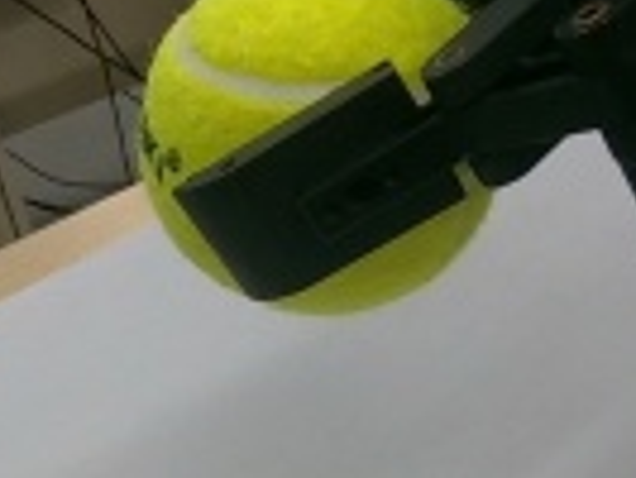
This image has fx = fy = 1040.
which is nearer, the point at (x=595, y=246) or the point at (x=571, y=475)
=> point at (x=571, y=475)
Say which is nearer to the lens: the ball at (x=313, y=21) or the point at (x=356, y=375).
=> ball at (x=313, y=21)
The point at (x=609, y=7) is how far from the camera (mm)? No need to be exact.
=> 134
